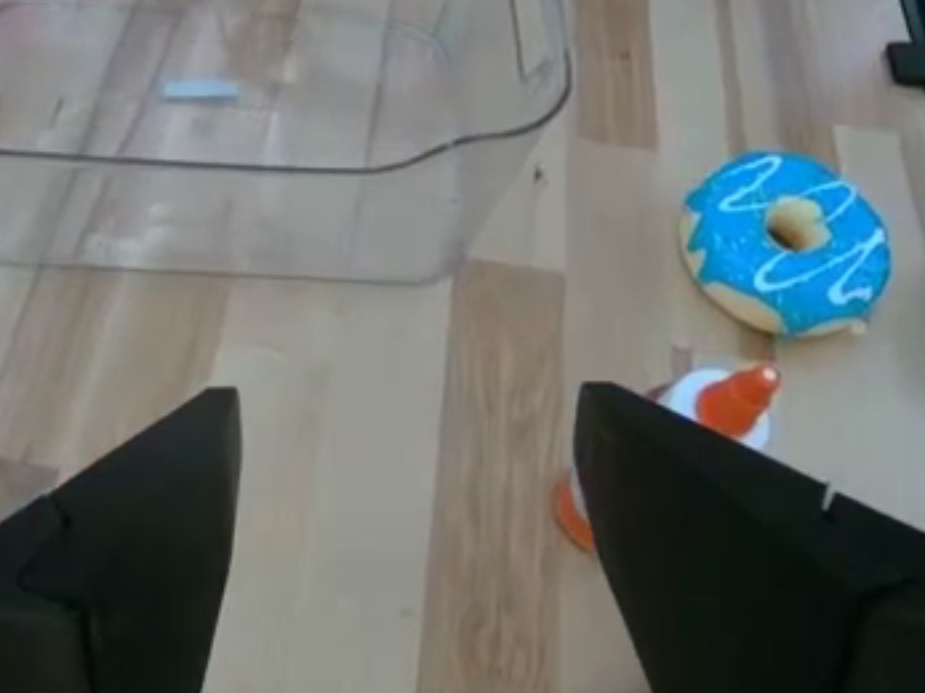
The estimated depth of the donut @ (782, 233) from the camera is 36.1 centimeters.
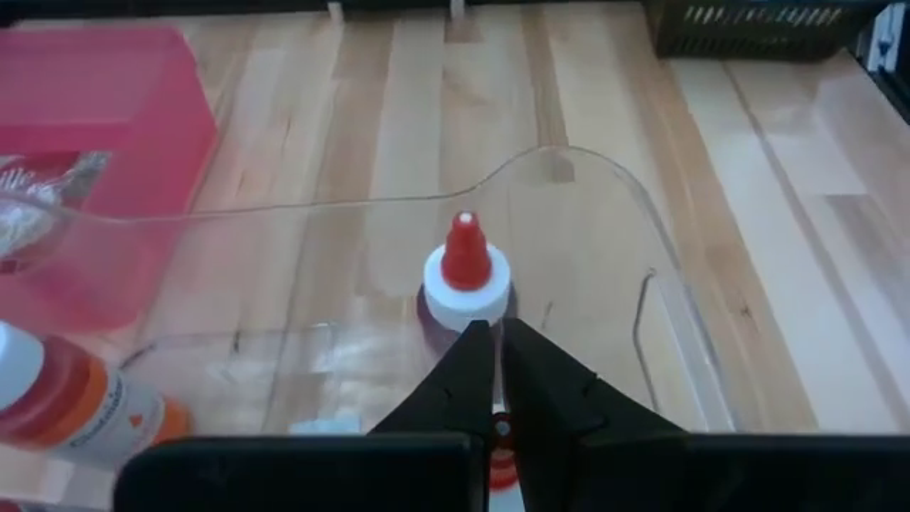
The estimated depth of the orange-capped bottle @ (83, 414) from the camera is 15.6 centimeters.
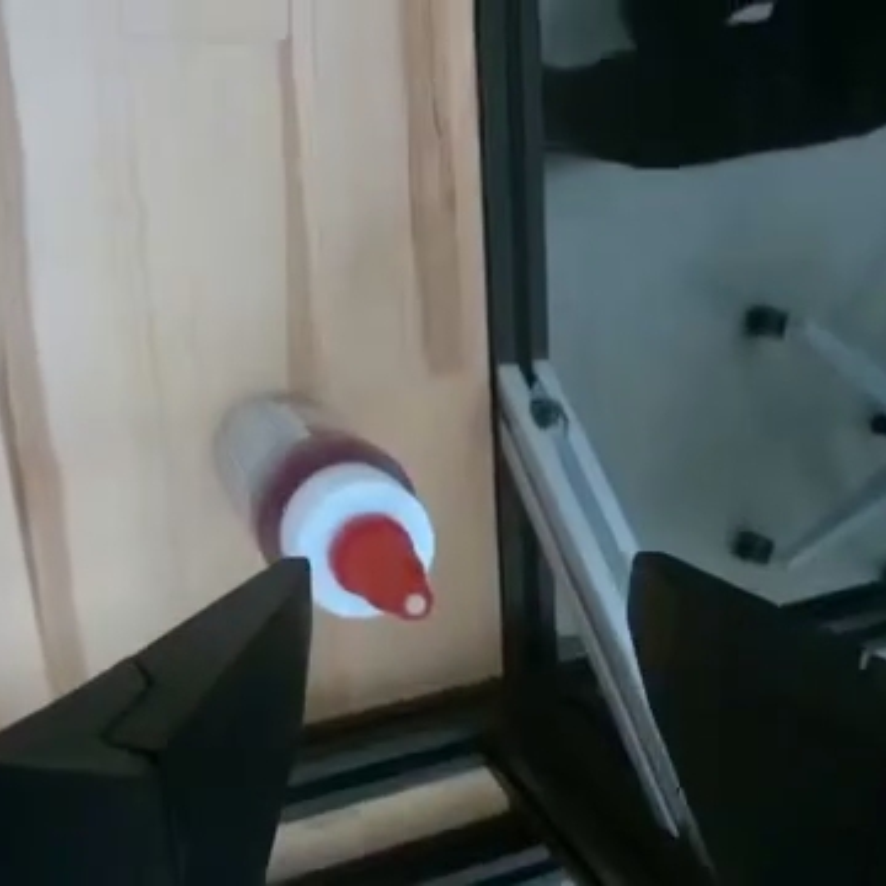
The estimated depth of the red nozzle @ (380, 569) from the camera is 14.5 centimeters.
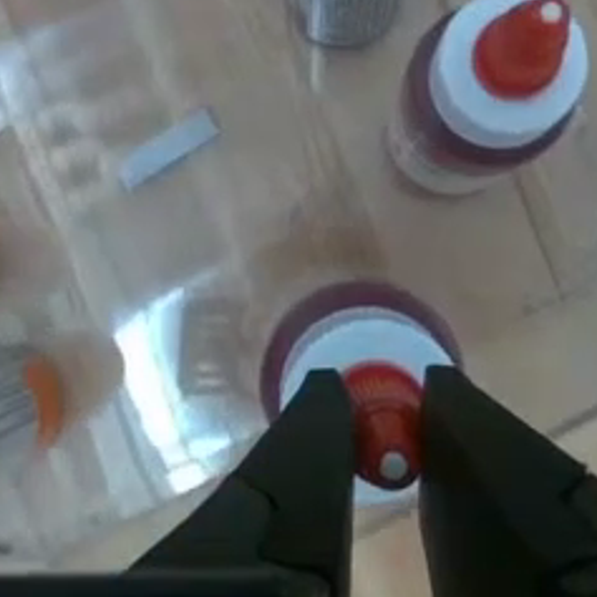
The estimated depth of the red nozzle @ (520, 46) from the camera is 14.0 centimeters.
